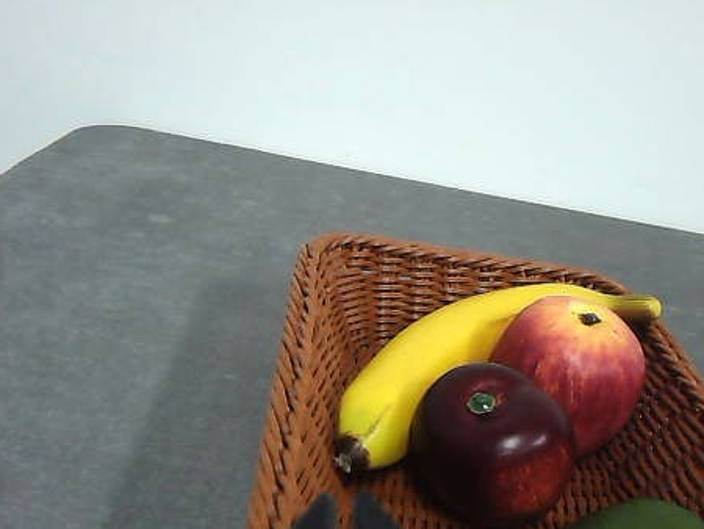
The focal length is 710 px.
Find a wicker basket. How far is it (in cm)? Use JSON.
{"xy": [302, 374], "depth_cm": 28.0}
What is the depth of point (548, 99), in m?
0.687
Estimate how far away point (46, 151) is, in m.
0.624
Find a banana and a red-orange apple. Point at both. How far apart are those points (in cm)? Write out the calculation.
Banana: pixel (437, 357), depth ≈ 32.9 cm
Red-orange apple: pixel (574, 367), depth ≈ 31.5 cm
Difference across the image ≈ 5.9 cm
Depth difference = 32.9 - 31.5 = 1.4 cm
Distance = sqrt(difference across the image^2 + depth difference^2) = sqrt(5.9^2 + 1.4^2) = 6.1 cm
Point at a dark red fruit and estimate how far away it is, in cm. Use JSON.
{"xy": [493, 443], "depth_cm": 26.3}
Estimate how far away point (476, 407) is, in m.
0.272
